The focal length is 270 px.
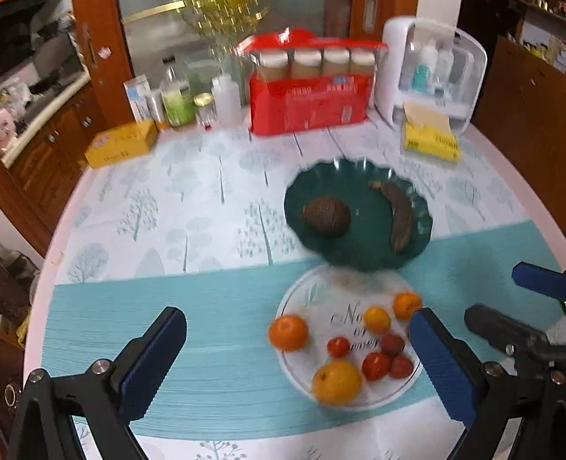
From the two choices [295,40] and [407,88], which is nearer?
[295,40]

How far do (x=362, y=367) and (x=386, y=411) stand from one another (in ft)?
0.216

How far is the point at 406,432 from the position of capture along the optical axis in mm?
223

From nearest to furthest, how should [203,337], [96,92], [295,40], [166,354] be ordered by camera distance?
[166,354] < [203,337] < [295,40] < [96,92]

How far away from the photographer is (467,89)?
1.612 feet

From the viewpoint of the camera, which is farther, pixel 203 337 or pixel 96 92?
pixel 96 92

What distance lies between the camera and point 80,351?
11.20 inches

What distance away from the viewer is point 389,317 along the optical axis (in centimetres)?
29.9

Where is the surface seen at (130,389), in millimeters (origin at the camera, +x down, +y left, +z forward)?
(48, 47, 62)

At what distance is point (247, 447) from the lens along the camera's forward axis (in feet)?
0.741

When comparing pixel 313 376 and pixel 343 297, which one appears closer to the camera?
pixel 313 376

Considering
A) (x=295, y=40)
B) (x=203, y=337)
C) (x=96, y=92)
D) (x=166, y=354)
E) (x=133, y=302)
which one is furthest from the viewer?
(x=96, y=92)

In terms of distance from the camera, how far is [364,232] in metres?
0.402

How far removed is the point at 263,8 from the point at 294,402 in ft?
2.612

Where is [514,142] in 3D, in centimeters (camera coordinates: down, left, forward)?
(-70.4, -181.2, 144.5)

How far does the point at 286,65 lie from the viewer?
0.450 meters

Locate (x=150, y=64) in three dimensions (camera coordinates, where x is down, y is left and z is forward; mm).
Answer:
(-447, 364, 565)

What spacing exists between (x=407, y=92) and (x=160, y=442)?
2.534 feet

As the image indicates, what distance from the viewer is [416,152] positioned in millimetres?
526

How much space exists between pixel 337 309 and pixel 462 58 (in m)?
0.661

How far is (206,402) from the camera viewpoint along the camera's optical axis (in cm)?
26.0

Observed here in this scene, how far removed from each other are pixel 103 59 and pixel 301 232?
2.289 feet

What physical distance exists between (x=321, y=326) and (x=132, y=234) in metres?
0.345
